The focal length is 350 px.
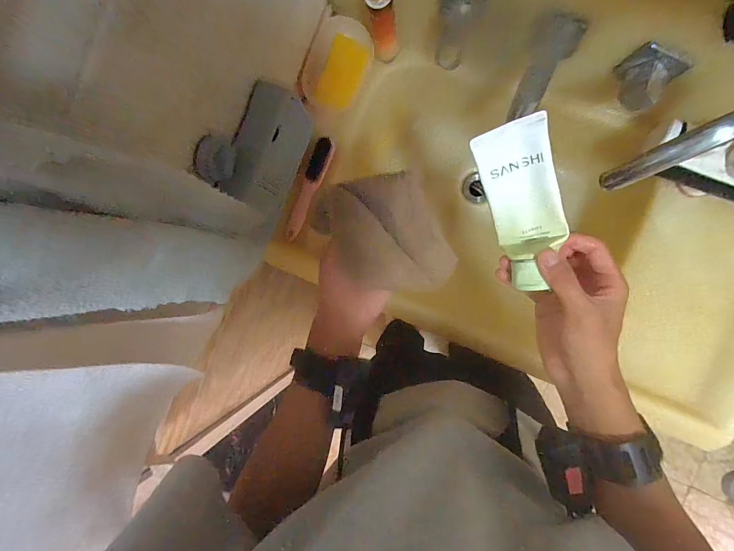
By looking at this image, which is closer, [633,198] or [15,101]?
[15,101]

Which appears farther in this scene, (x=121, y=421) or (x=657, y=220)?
(x=657, y=220)

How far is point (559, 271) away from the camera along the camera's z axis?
29.4 cm

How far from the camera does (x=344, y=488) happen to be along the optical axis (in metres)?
0.298

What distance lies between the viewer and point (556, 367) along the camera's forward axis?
1.071 feet

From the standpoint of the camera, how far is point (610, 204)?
0.575m

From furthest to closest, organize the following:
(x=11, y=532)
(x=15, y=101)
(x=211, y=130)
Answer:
1. (x=211, y=130)
2. (x=11, y=532)
3. (x=15, y=101)

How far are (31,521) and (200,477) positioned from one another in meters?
0.136

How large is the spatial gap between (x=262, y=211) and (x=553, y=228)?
1.298ft

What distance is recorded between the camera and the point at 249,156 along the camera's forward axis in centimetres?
48.9

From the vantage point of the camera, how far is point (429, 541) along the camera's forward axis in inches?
9.61

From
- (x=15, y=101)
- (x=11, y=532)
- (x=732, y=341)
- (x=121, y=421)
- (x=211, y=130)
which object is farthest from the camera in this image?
(x=732, y=341)

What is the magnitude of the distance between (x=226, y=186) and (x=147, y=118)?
0.131 metres

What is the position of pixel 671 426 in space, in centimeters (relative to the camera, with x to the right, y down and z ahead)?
(46.6, 23.1, 53.6)

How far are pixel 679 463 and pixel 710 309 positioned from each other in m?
1.121

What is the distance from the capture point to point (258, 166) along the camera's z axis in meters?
0.504

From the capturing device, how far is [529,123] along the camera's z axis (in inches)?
10.95

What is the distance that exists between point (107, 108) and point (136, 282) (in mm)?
149

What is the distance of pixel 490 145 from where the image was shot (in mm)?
288

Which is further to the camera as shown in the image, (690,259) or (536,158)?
(690,259)

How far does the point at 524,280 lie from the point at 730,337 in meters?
0.442

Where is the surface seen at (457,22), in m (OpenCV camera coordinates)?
(0.124, -0.345, 0.478)

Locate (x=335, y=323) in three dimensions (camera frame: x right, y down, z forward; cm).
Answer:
(-3.4, 5.2, 38.1)
